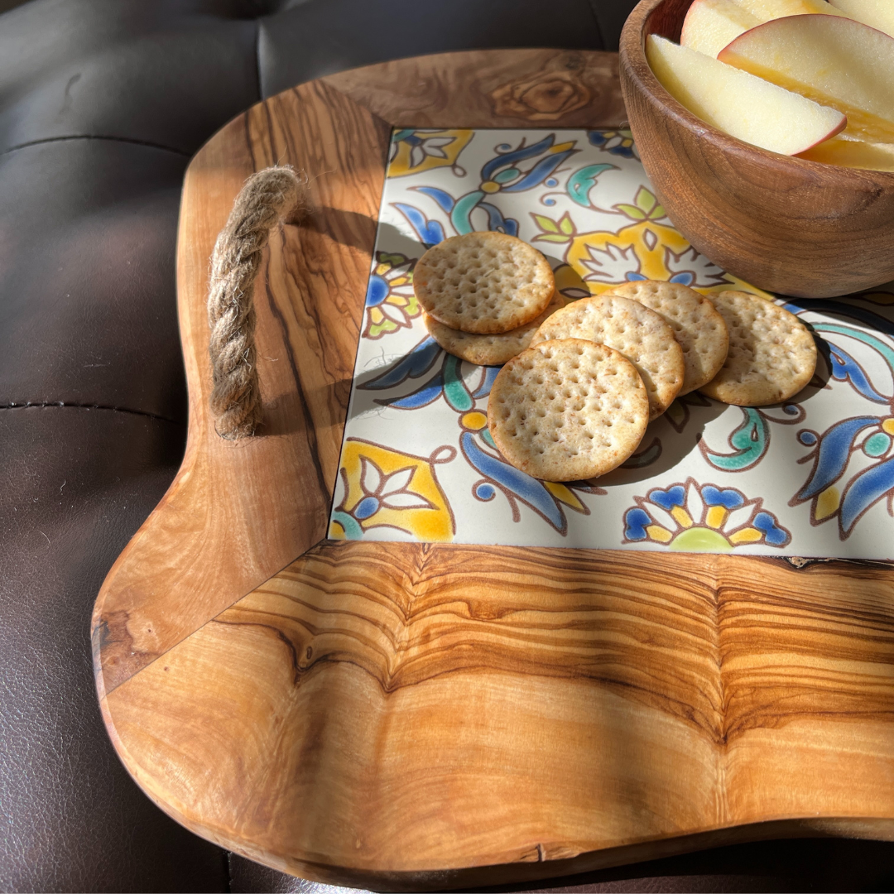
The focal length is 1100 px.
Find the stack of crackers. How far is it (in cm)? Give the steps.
Pixel: (599, 350)
Edge pixels: (427, 325), (806, 379)
Size in pixels = sqrt((806 - 427)^2 + (379 - 325)^2) = 383 px
Actual size: about 14.0 cm
Depth = focal length * actual size / size in pixels = 1100 * 14.0 / 383 = 40.2 cm
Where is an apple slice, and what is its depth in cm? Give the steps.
Pixel: (740, 100)
Edge pixels: (646, 54), (828, 137)
Size in pixels = sqrt((828 - 646)^2 + (137 - 54)^2) = 200 px
Actual size: about 6.9 cm
Depth = focal length * actual size / size in pixels = 1100 * 6.9 / 200 = 38.0 cm
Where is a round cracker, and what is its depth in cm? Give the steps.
Pixel: (568, 410)
Edge pixels: (487, 417), (648, 401)
Size in pixels = sqrt((648 - 487)^2 + (417 - 401)^2) = 162 px
Actual size: about 5.7 cm
Depth = focal length * actual size / size in pixels = 1100 * 5.7 / 162 = 38.7 cm
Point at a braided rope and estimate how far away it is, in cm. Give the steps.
Pixel: (237, 296)
Edge pixels: (222, 435), (265, 170)
Size in pixels = sqrt((265 - 222)^2 + (435 - 170)^2) = 268 px
Actual size: about 9.5 cm
Depth = focal length * actual size / size in pixels = 1100 * 9.5 / 268 = 39.0 cm
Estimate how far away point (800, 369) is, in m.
0.402
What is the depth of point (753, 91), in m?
0.373
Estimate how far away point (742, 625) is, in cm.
35.0
